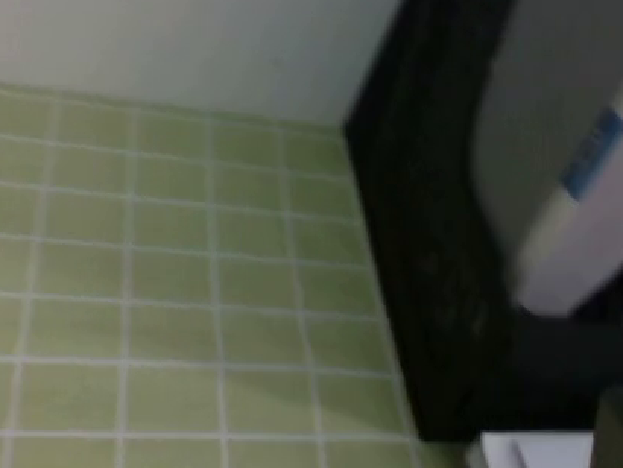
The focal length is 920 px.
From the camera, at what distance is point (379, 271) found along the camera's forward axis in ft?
1.863

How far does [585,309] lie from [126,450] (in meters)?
0.259

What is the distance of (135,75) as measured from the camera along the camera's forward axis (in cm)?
61.0

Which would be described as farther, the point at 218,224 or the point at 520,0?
the point at 218,224

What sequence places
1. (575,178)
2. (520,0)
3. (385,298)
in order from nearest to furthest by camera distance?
(575,178)
(520,0)
(385,298)

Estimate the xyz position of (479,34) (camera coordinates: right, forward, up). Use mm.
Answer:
(87, 481, 104)

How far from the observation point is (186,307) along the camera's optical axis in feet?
1.648

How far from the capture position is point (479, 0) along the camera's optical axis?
0.487 metres

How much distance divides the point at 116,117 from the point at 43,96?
1.87 inches

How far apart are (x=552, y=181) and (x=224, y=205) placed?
23.4cm

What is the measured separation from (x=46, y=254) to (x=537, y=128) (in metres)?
0.266

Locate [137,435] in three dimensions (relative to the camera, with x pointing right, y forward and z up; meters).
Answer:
(-0.081, 0.436, -0.094)

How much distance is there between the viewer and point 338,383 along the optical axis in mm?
494

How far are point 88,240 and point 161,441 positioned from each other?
13.4cm

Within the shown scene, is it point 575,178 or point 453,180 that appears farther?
point 453,180

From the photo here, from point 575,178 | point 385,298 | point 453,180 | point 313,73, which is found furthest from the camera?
point 313,73

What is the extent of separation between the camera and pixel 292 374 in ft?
1.605

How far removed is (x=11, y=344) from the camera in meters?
0.454

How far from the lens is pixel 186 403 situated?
1.498 ft

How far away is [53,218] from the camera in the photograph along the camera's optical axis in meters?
0.523

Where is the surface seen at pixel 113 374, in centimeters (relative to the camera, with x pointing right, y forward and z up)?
(-9.7, 45.7, -6.9)

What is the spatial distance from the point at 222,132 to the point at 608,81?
1.046 ft
